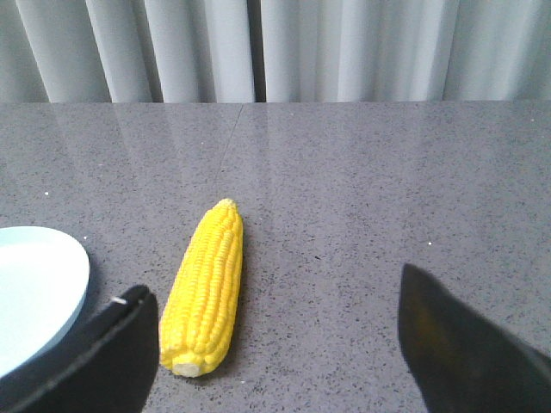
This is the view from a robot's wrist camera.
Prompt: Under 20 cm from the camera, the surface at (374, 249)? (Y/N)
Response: N

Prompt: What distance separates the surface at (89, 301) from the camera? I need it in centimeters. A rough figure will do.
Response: Maybe 36 cm.

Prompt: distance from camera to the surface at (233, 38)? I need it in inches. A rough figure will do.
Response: Depth: 25 in.

